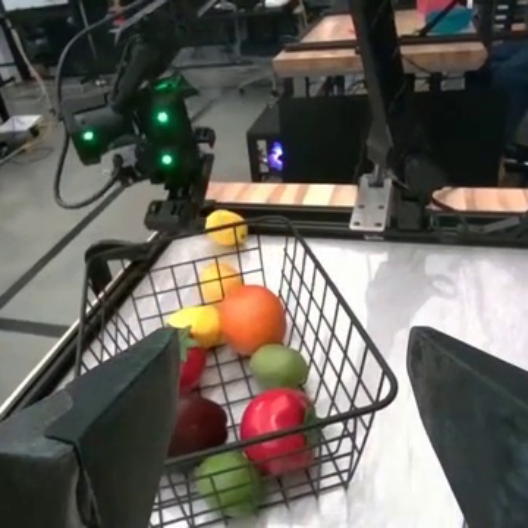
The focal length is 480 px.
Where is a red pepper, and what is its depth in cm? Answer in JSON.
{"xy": [279, 411], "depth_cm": 38.0}
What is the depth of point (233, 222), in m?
0.676
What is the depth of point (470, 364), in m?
0.084
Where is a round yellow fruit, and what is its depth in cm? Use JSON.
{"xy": [223, 273], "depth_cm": 61.0}
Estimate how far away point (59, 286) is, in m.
2.268
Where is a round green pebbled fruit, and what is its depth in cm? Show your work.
Pixel: (279, 365)
Edge pixels: (250, 366), (308, 366)
Apparent size = 308 - 250 = 58 px
True size: about 5.7 cm
Distance from the camera = focal length * true size / apparent size = 480 * 5.7 / 58 = 47.2 cm
